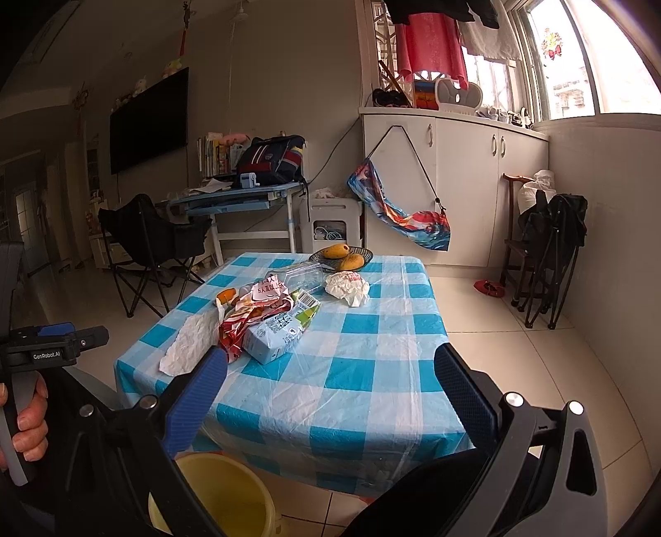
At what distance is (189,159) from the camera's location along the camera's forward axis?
167.2cm

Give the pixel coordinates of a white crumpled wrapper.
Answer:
[347,286]

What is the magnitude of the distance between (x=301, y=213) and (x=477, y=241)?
109.1 cm

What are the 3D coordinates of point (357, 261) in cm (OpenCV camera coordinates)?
(5.9, -3.5, 56.5)

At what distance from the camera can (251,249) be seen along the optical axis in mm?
1859

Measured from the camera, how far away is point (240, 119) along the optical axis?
148.3cm

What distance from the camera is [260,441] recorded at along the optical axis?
9.50 inches

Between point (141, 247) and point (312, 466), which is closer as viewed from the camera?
point (312, 466)

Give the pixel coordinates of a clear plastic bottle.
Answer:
(301,276)

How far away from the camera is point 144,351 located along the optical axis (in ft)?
1.05

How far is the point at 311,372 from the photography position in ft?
0.99

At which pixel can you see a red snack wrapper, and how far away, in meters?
[244, 318], 0.280 meters

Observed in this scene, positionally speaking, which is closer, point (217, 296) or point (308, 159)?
point (217, 296)

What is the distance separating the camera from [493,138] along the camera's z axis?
3.535 ft

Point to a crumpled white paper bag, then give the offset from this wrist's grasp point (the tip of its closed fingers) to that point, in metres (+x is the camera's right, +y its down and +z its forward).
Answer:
(188, 338), offset (-0.232, 0.063, 0.229)

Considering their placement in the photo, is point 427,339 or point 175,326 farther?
point 175,326

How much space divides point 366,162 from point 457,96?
88.0 cm

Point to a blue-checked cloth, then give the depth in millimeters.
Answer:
(372, 371), 295 millimeters

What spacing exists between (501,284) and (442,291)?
422 millimetres

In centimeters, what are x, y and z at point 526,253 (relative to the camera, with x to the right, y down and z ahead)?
(101.6, -12.1, 102.8)

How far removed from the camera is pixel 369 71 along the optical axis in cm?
129.5

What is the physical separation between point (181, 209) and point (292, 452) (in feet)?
6.05

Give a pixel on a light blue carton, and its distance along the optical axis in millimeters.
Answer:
(277, 335), 314 millimeters
